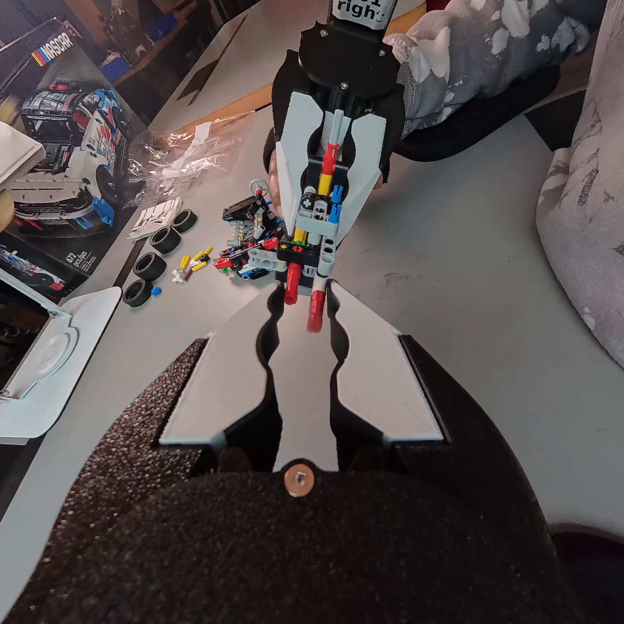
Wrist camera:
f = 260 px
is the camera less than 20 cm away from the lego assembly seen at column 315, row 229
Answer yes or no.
Yes
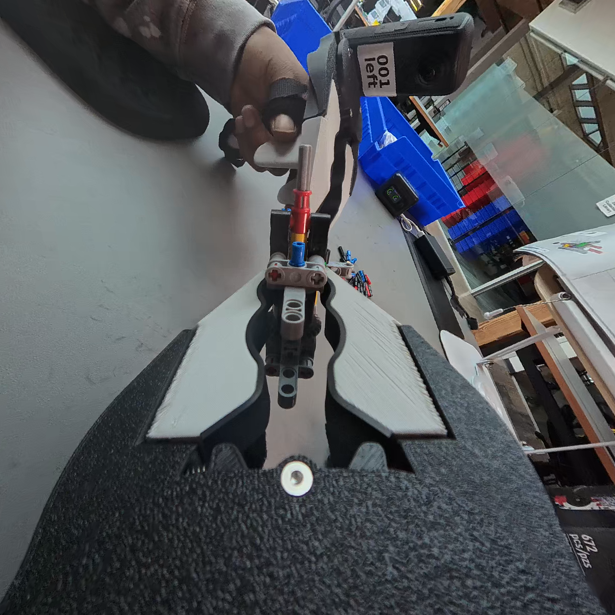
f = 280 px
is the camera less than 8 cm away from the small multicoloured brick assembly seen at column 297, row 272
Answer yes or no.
No
